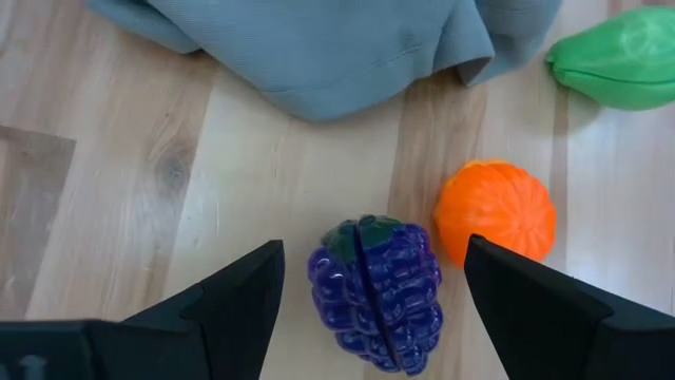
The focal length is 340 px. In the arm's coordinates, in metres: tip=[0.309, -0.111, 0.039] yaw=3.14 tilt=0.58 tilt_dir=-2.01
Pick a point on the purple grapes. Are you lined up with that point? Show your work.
Purple grapes: pixel (375, 292)
Where the gripper would land: (367, 252)
Error right in the image ~ 0.003 m
Error up in the image ~ -0.013 m
Image right, in the arm's axes = (cos(yaw), sin(yaw)) = (cos(3.14), sin(3.14)) = (-1.000, 0.002)
Image up, in the arm's axes = (-sin(yaw), cos(yaw)) = (-0.002, -1.000)
Move = error right * image right + error up * image up = 0.003 * (-1.000, 0.002) + (-0.013) * (-0.002, -1.000) = (-0.003, 0.013) m
Target = tip + move = (0.309, -0.111) + (-0.003, 0.013) = (0.306, -0.098) m
Distance to move = sqrt((-0.003)**2 + 0.013**2) = 0.013 m
Lined up (within 0.02 m)? 0.013 < 0.02, so yes
